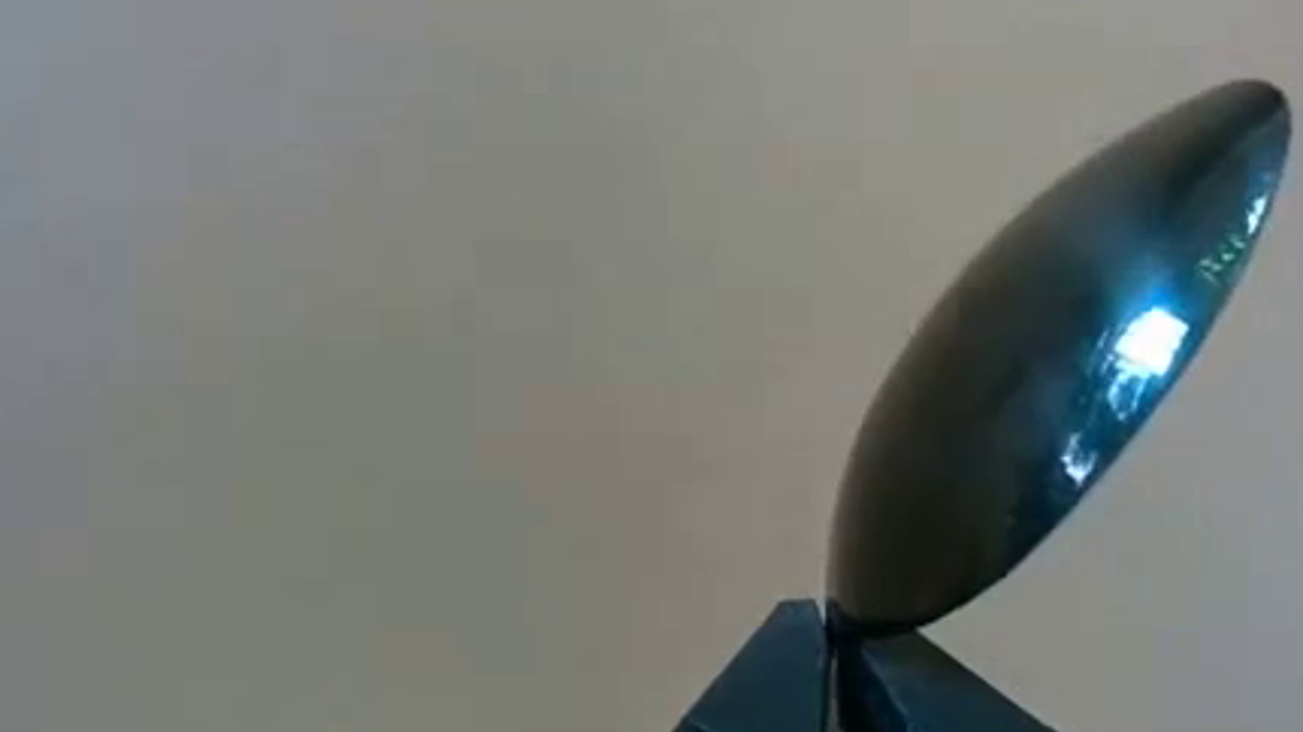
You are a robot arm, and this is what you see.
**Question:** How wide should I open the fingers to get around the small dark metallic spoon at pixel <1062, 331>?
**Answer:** About 2.2 centimeters.

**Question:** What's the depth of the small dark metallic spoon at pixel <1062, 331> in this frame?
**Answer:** About 8.3 centimeters.

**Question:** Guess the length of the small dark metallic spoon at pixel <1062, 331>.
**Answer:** About 6.2 centimeters.

